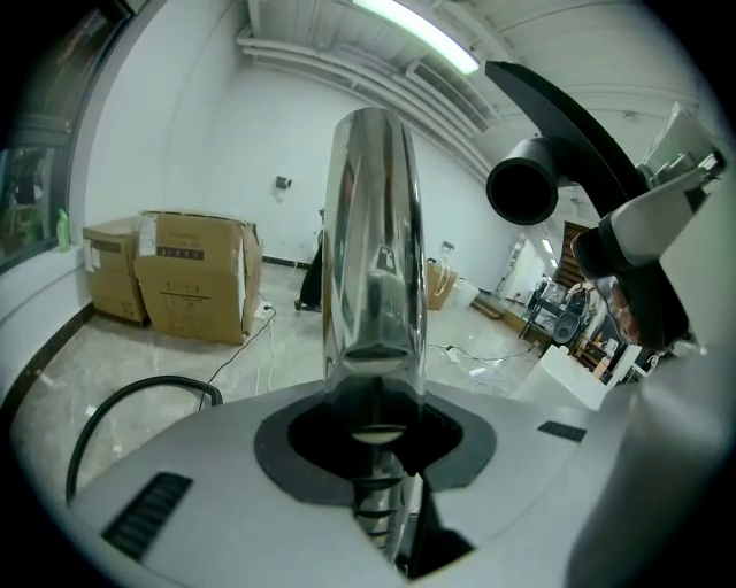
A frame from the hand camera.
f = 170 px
### Camera distance of the spot at pixel (441,263)? Use a full sentence.
Relative to the camera, the spot at pixel (441,263) sits at a depth of 2.33 meters.

### Measure the straight-line distance from the spot at pixel (474,213) to the shiny chrome vacuum wand near (370,252). Use a full sentence.
A string stretched from the spot at pixel (474,213) to the shiny chrome vacuum wand near (370,252) would measure 3.85 meters.

### Is it the case that the spot at pixel (475,365) is closer to the camera than the shiny chrome vacuum wand near (370,252)? True or false?
False

### So is the spot at pixel (506,327) further from the camera than 5.7 meters, would you say? True or false?
False

### Compute the norm of the vector from the spot at pixel (475,365) to the spot at pixel (451,327). Use a full sentence.
The straight-line distance between the spot at pixel (475,365) and the spot at pixel (451,327) is 0.70 meters.

### In this photo, does the spot at pixel (434,168) lie less than 1.4 meters from the point the shot was taken from? True or false?
False

